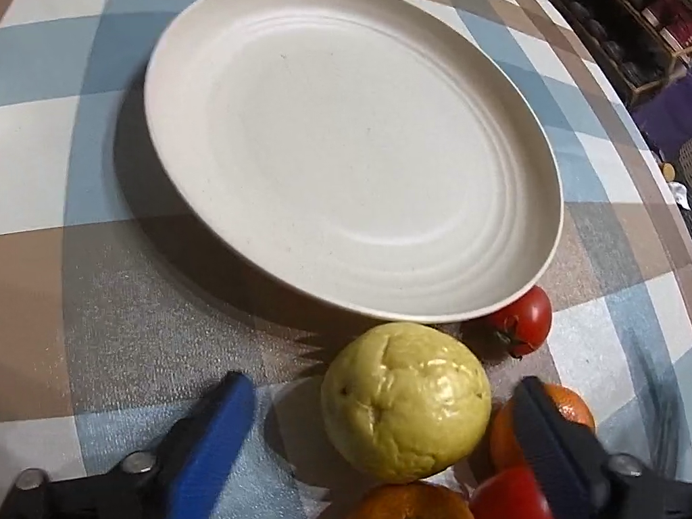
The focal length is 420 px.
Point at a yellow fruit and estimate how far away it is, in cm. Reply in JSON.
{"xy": [406, 397], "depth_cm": 10.5}
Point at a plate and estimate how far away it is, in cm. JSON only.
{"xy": [338, 135], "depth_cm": 19.0}
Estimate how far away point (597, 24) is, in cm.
133.0
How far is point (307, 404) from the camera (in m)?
0.139
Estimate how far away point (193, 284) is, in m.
0.138
